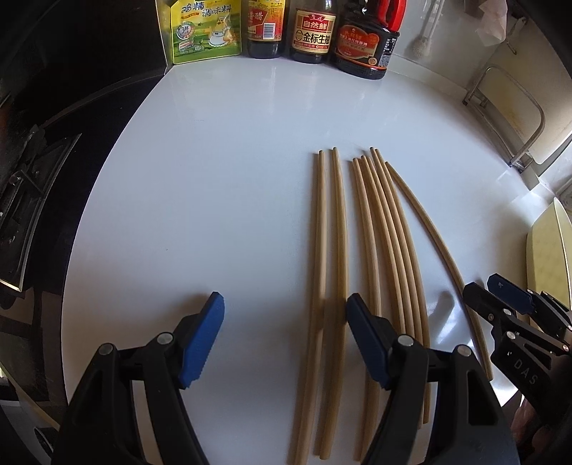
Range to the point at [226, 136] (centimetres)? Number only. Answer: 18.0
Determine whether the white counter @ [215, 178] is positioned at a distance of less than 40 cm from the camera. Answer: Yes
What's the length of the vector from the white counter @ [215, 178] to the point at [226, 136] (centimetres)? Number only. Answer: 5.1
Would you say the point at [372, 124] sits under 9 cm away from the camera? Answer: No
